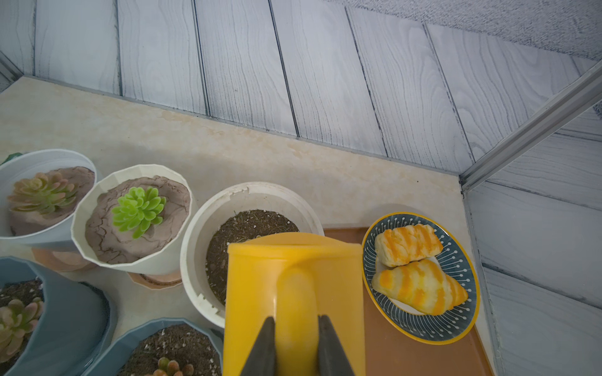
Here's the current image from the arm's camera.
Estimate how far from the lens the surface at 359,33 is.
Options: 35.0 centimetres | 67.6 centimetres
35.0 centimetres
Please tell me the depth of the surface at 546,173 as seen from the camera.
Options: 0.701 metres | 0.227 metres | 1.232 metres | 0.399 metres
0.399 metres
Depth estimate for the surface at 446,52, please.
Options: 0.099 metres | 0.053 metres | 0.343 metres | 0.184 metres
0.343 metres
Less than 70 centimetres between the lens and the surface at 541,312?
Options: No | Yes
Yes
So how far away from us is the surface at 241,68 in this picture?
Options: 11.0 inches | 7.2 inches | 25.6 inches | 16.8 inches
16.8 inches
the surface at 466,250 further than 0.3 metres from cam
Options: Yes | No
Yes
